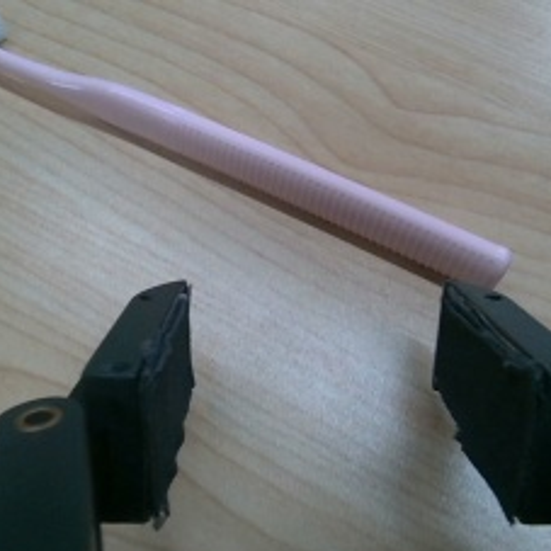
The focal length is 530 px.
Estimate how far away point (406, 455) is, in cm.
10.9
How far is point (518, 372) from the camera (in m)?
0.070
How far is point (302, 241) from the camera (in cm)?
13.1
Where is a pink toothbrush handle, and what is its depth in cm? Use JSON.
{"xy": [384, 222], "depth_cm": 12.4}
